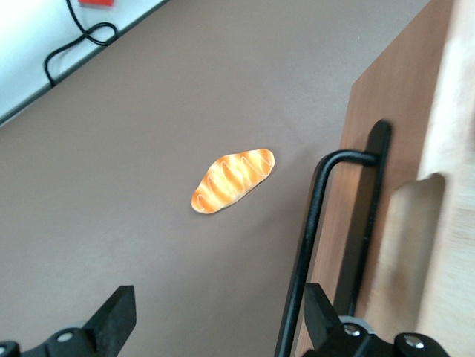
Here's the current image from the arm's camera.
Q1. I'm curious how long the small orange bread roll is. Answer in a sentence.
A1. The object referred to as the small orange bread roll is roughly 12.8cm long.

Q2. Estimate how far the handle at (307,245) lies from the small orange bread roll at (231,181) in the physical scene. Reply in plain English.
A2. Straight-line distance, the small orange bread roll to the handle: 21.5cm.

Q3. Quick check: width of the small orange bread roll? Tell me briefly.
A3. The small orange bread roll is approximately 6.0cm in width.

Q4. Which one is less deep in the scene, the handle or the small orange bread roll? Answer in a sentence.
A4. Looking at the handle and the small orange bread roll, the camera sits closer to the handle.

